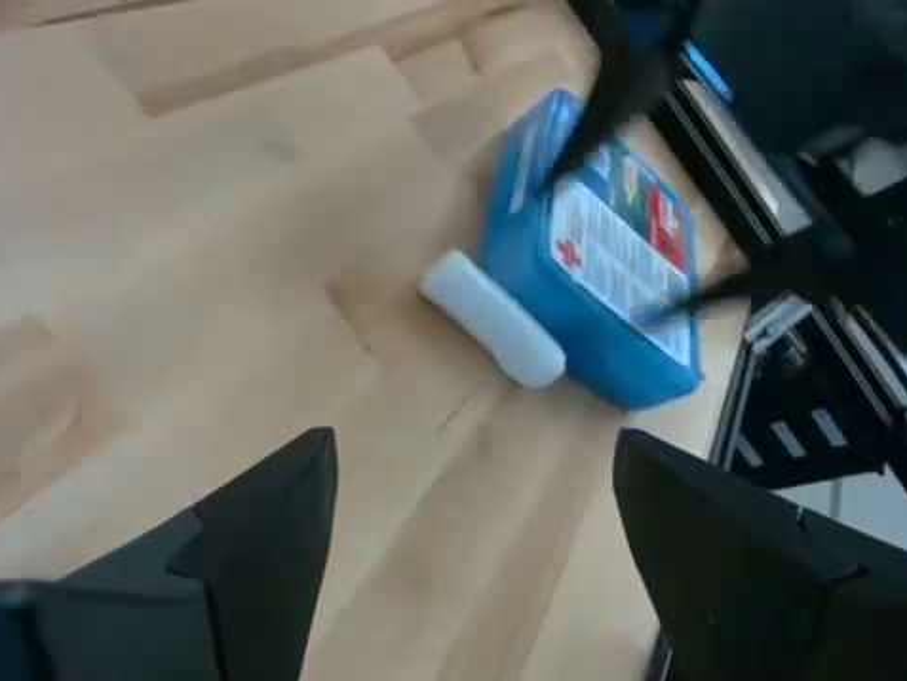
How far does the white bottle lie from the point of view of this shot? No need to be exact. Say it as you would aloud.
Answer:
Eleven inches
